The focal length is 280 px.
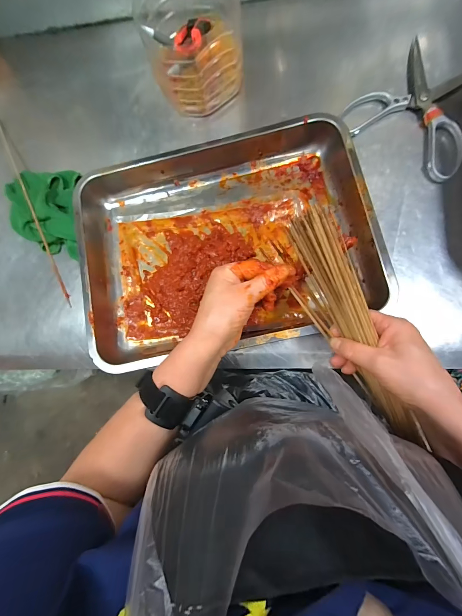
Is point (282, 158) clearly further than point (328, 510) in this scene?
Yes

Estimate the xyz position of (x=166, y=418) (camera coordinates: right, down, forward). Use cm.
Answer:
(-6.1, 10.4, 26.2)

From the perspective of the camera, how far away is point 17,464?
45.63 inches

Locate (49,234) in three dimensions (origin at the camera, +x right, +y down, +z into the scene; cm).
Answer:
(-27.5, -11.1, 41.9)

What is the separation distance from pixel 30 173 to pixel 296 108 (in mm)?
443

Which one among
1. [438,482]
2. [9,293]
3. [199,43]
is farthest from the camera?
[9,293]

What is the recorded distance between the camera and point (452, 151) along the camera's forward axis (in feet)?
1.312

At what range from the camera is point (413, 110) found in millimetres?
411

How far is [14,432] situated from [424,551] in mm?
1469

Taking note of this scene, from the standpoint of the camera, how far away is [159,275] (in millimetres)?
410

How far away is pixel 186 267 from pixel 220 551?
31.3cm

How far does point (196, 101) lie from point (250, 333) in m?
0.363

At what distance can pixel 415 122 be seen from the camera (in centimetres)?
41.1

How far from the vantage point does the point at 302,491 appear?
0.154 meters

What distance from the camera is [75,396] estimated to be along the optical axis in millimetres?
1166

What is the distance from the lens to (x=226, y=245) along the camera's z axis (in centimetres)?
39.0

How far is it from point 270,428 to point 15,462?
4.727 ft

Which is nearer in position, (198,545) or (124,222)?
(198,545)

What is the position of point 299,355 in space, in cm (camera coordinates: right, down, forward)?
(9.8, 6.7, 39.3)

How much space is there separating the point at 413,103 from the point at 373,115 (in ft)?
0.186

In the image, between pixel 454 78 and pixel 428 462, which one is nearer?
pixel 428 462

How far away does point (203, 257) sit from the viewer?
0.398 metres

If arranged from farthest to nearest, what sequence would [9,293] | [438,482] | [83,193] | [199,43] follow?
[9,293] → [83,193] → [199,43] → [438,482]
